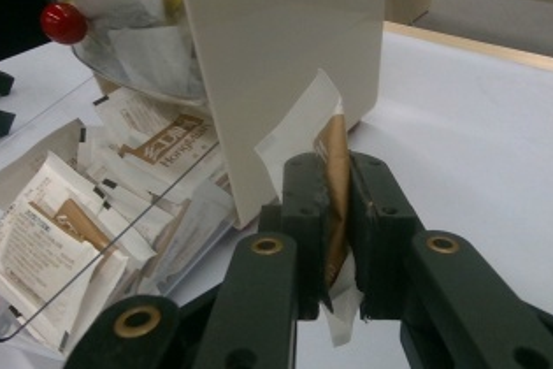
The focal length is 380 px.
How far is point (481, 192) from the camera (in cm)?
25.5
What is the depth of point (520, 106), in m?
0.323
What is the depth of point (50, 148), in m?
0.229
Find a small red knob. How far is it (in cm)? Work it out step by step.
Location: (62, 20)
Edges: (64, 4), (64, 43)
Size in pixels = 43 - 4 = 39 px
Physical size ≈ 1.6 cm
Depth = focal length * physical size / size in pixels = 380 * 1.6 / 39 = 15.6 cm
